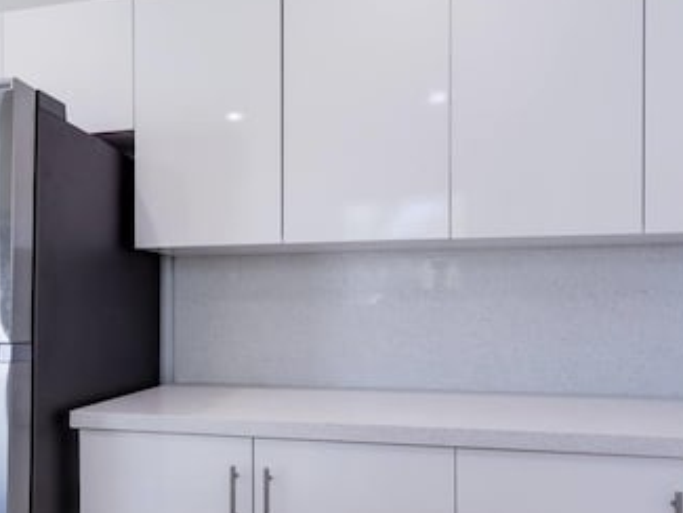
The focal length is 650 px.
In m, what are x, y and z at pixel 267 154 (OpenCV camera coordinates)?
(-0.22, -0.29, 1.89)

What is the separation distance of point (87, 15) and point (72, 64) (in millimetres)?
156

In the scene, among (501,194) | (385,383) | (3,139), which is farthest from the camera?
(385,383)

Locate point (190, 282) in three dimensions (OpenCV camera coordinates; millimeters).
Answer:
(-547, 97, 2289)

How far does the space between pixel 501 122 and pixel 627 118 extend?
0.30 metres

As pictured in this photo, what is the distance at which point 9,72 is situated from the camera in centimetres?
208

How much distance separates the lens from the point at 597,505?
1.38 meters

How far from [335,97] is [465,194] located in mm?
450

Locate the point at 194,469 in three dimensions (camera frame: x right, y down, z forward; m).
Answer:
(-0.36, 0.51, 1.50)

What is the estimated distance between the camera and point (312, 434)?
4.81 feet

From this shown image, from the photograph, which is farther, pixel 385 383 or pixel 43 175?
pixel 385 383

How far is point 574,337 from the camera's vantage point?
2.07 m

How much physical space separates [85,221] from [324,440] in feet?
2.84

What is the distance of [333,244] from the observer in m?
1.97

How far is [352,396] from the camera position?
6.50 feet

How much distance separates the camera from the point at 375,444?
1.45 meters

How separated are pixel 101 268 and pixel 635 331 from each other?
1592mm

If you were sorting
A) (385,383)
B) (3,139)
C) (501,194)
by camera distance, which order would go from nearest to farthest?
1. (3,139)
2. (501,194)
3. (385,383)

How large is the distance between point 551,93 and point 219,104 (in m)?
0.90

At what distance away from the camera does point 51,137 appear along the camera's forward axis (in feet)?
5.10

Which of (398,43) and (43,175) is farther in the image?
(398,43)

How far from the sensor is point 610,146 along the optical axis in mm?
1763

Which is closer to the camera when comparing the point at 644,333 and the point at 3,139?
the point at 3,139
